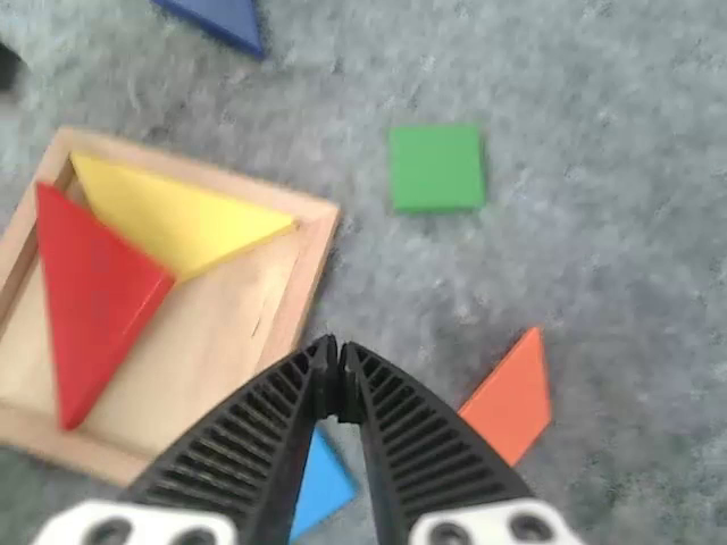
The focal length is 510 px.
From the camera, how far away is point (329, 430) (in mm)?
191

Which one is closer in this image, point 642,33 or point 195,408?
point 195,408

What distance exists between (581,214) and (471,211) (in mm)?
44

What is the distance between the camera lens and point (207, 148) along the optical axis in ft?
0.713

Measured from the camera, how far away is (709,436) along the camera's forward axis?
18.8 centimetres

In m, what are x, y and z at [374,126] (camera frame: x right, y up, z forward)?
(0.000, 0.063, 0.219)

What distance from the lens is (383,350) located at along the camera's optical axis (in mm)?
197

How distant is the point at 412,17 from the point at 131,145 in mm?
135

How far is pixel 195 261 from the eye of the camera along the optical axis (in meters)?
0.196

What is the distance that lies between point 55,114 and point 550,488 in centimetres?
25.2

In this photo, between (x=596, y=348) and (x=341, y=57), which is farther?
(x=341, y=57)

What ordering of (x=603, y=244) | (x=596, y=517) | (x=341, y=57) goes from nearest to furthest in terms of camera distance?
(x=596, y=517), (x=603, y=244), (x=341, y=57)

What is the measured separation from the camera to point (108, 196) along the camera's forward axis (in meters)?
0.203

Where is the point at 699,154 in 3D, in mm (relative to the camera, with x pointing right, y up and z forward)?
(136, 49, 214)

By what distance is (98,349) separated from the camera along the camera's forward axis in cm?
18.5

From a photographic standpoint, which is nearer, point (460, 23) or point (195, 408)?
point (195, 408)

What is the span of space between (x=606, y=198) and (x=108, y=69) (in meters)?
0.221

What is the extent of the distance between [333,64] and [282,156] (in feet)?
0.160

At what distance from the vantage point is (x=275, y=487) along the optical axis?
0.280 feet

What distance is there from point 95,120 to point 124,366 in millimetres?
107

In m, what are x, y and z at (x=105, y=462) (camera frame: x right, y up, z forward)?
(-0.095, -0.067, 0.182)

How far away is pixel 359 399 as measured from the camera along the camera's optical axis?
0.114m

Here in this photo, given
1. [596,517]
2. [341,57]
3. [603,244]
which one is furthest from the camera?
[341,57]
